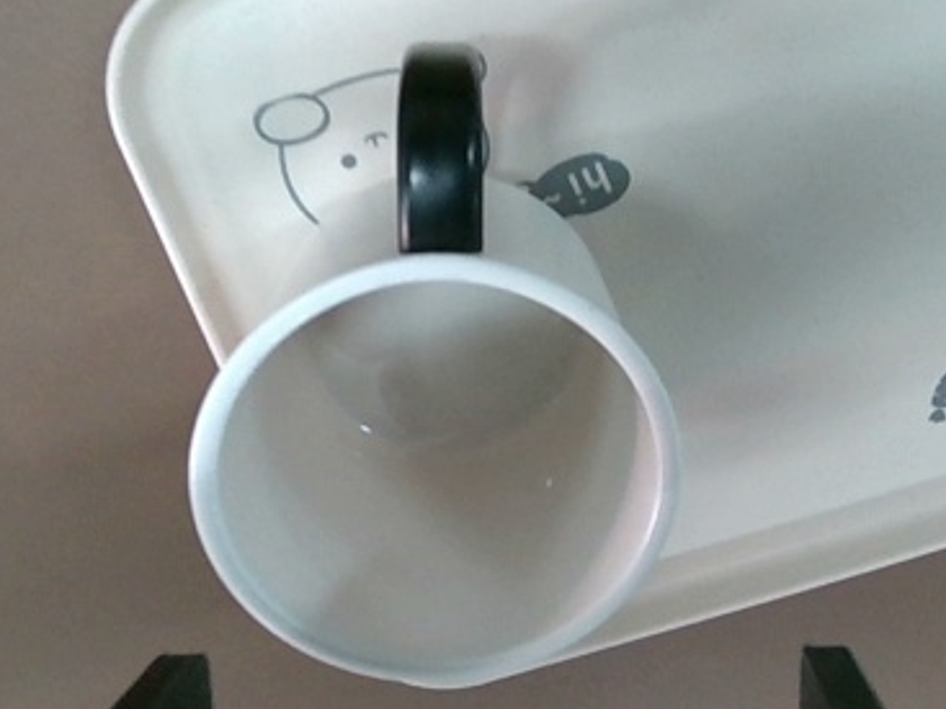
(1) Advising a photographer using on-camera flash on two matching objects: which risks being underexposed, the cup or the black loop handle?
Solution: the cup
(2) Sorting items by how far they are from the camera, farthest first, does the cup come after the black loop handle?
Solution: no
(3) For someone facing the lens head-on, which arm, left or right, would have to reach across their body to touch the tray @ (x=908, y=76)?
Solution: right
